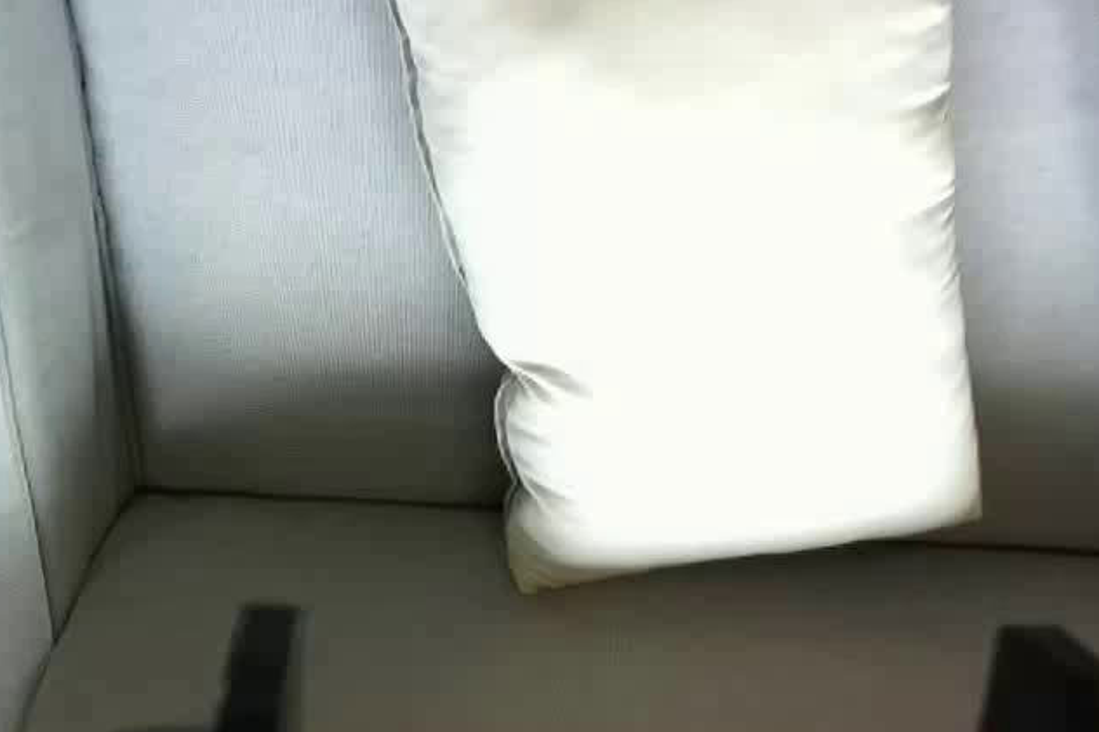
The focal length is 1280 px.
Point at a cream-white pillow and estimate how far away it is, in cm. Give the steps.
Location: (675, 65)
Opposite edges: (455, 253), (952, 230)
Span in the image = √((952 - 455)² + (253 - 230)²) = 498 px
Physical span ≈ 24.5 cm
Depth = focal length · physical span / span in the image = 1280 · 24.5 / 498 = 63.0 cm
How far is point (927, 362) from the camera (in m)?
0.661
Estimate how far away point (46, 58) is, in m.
0.681
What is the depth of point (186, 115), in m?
0.728
